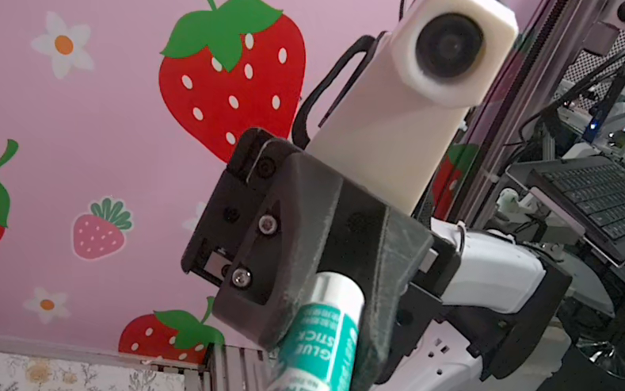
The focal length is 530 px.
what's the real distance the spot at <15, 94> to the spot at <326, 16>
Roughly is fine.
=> 35 cm.
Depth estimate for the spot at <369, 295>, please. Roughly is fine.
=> 15 cm.
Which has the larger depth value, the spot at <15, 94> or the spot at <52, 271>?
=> The spot at <52, 271>.
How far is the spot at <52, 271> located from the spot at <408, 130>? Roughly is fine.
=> 61 cm.
